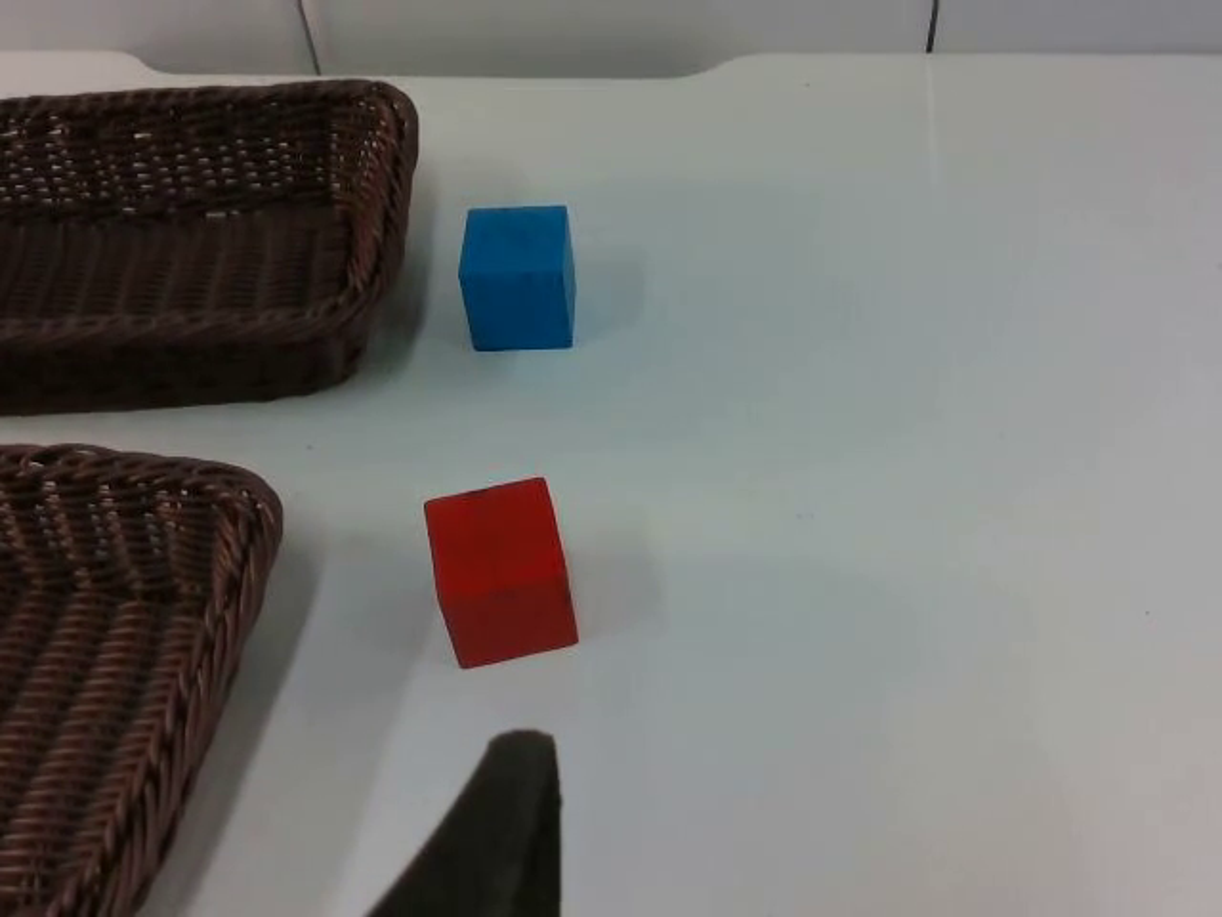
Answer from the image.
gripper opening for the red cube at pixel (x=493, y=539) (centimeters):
4.8
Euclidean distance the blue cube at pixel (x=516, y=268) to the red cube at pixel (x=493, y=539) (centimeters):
15.7
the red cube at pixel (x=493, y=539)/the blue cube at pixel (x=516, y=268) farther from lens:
blue cube
